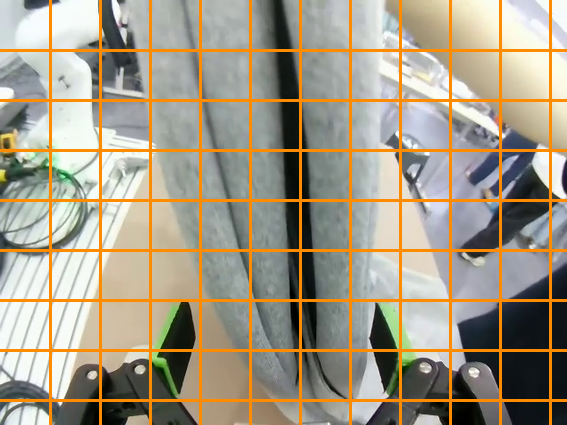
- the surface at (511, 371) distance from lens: 39 cm
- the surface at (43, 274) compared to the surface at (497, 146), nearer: The surface at (43, 274)
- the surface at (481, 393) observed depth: 7 cm
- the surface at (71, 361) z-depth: 39 cm
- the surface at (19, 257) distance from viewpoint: 47 cm
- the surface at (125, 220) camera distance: 45 cm
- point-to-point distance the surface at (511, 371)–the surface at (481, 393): 49 cm
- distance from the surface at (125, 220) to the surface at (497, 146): 324 cm
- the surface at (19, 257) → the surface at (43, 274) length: 8 cm
